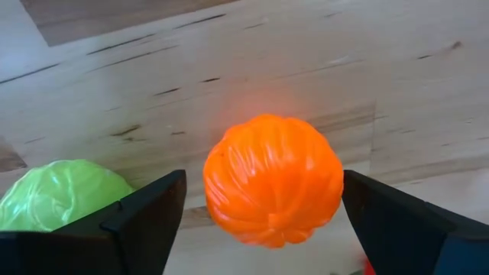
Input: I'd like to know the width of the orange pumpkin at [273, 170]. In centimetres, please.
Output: Somewhere near 4.6 centimetres.
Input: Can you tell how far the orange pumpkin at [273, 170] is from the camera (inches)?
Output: Its depth is about 3.0 inches.
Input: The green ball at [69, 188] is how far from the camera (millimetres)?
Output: Roughly 83 millimetres.
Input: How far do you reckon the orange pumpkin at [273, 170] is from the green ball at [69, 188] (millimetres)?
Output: 69 millimetres
